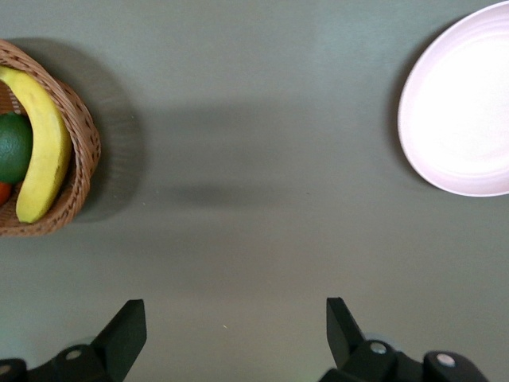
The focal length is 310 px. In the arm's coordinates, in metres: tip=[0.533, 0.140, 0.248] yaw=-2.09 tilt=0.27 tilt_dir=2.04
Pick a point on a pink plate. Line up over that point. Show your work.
Pink plate: at (469, 111)
Spot straight below the gripper: (275, 173)
Gap right in the picture ≈ 0.215 m
Gap up in the picture ≈ 0.080 m
Picture right, in the arm's axes = (cos(yaw), sin(yaw)) = (cos(-2.09), sin(-2.09)) = (-0.496, -0.868)
Picture up, in the arm's axes = (-sin(yaw), cos(yaw)) = (0.868, -0.496)
Move = gap right * picture right + gap up * picture up = 0.215 * (-0.496, -0.868) + 0.080 * (0.868, -0.496) = (-0.037, -0.226) m
Goal = tip + move = (0.533, 0.140) + (-0.037, -0.226) = (0.496, -0.086) m
Distance to move = sqrt((-0.037)^2 + (-0.226)^2) = 0.229 m
Lined up before moving (within 0.02 m)? 0.229 >= 0.02, so no
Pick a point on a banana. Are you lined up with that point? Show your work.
Banana: at (40, 152)
Spot straight below the gripper: (275, 173)
Gap right in the picture ≈ -0.278 m
Gap up in the picture ≈ 0.035 m
Picture right, in the arm's axes = (cos(yaw), sin(yaw)) = (cos(-2.09), sin(-2.09)) = (-0.496, -0.868)
Picture up, in the arm's axes = (-sin(yaw), cos(yaw)) = (0.868, -0.496)
Move = gap right * picture right + gap up * picture up = -0.278 * (-0.496, -0.868) + 0.035 * (0.868, -0.496) = (0.168, 0.224) m
Goal = tip + move = (0.533, 0.140) + (0.168, 0.224) = (0.701, 0.364) m
Distance to move = sqrt(0.168^2 + 0.224^2) = 0.280 m
Lined up (within 0.02 m)? 0.280 >= 0.02, so no
